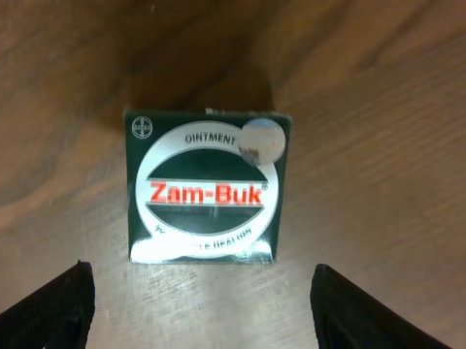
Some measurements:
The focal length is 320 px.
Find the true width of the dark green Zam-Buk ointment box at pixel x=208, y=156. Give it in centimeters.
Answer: Around 5.9 cm
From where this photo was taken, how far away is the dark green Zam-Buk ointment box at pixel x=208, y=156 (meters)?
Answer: Around 0.119 m
